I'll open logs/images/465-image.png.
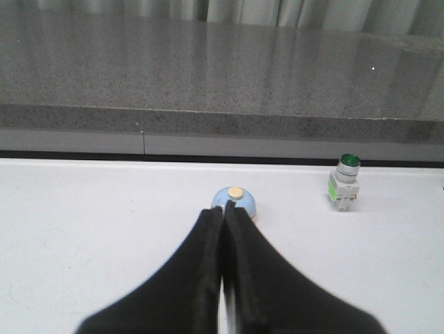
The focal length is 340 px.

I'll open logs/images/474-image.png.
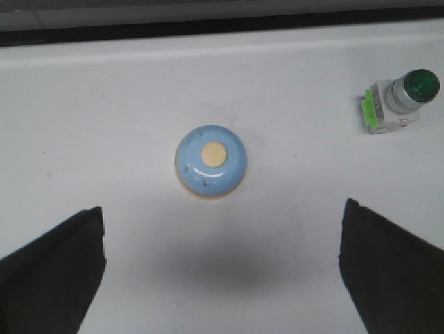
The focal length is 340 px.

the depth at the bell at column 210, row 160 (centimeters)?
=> 26.6
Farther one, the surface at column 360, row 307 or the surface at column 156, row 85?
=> surface at column 156, row 85
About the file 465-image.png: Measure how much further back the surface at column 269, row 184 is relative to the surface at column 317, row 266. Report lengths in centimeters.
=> 12.6
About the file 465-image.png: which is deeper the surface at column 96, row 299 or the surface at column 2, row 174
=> surface at column 2, row 174
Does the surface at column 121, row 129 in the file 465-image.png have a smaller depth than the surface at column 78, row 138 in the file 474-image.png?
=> no
